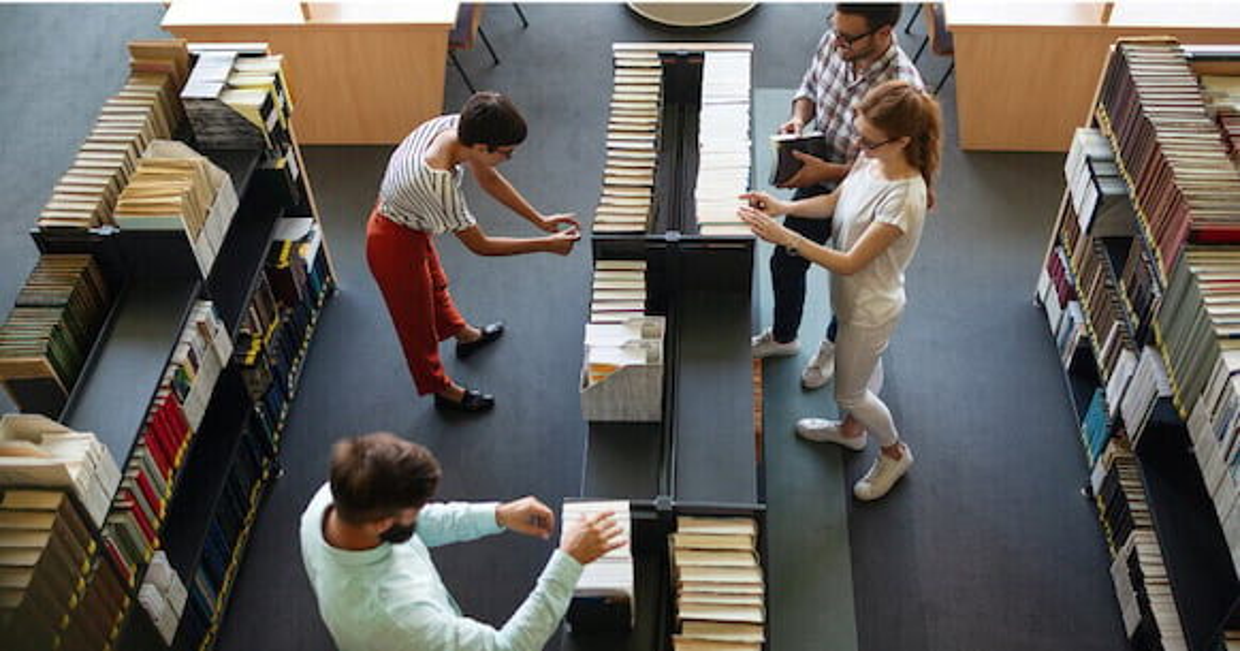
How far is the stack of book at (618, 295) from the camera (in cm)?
406.6
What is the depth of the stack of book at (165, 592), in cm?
402.7
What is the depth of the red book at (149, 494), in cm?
399.8
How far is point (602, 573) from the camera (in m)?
3.289
